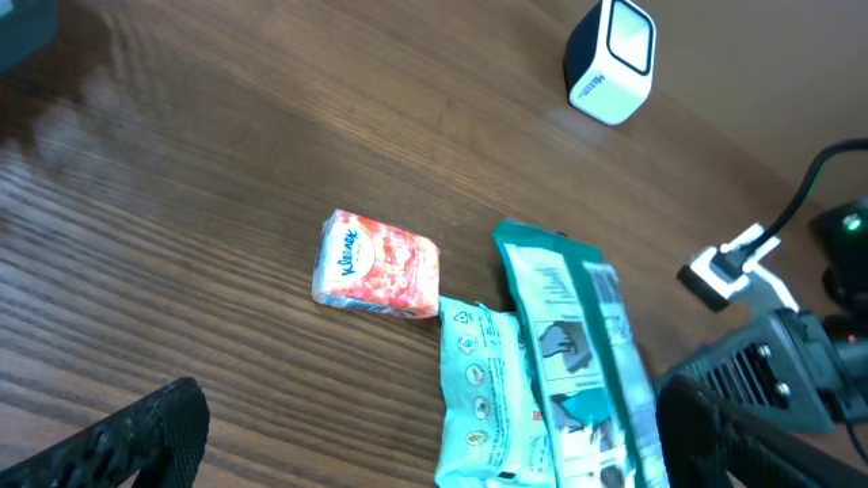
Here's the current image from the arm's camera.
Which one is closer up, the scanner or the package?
The package.
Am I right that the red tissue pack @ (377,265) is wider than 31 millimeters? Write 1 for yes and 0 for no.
1
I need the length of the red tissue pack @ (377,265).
Approximately 74 millimeters.
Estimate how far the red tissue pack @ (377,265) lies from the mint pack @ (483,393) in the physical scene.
Approximately 96 millimeters.
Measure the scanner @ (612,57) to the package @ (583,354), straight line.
Approximately 351 millimeters.
